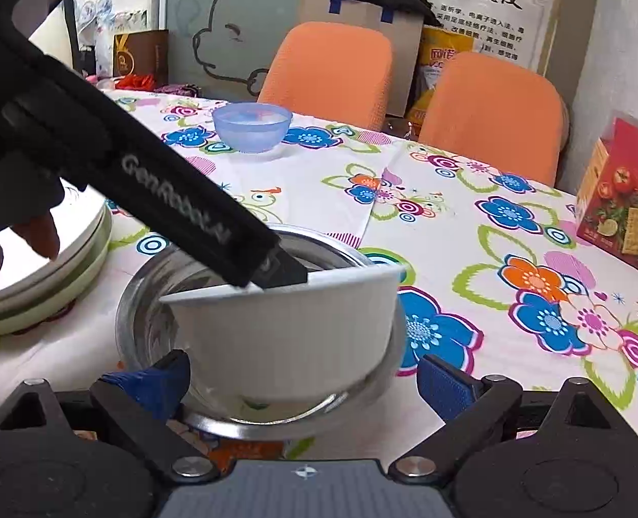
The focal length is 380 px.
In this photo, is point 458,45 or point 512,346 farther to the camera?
point 458,45

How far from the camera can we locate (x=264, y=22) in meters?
1.400

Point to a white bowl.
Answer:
[287, 333]

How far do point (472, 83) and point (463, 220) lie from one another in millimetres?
663

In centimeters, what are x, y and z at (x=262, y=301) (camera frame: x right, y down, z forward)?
(-1.7, 1.3, 11.5)

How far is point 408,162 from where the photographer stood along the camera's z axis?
48.0 cm

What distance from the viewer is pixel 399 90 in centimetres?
114.9

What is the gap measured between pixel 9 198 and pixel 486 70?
1.013 metres

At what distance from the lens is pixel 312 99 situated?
0.957 metres

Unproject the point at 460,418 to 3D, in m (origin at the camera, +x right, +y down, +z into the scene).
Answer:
(0.030, 0.034, 0.072)

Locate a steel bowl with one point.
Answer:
(144, 307)

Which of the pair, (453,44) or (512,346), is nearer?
(512,346)

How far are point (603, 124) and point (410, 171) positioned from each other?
80.6 cm

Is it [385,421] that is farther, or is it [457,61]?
[457,61]

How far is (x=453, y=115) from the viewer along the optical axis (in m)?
0.872

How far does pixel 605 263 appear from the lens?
0.348 metres

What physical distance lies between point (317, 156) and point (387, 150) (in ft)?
0.354

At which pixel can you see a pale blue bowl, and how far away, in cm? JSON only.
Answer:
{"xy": [251, 127], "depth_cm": 40.5}

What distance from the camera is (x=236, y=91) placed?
5.355ft

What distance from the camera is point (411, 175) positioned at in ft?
1.461
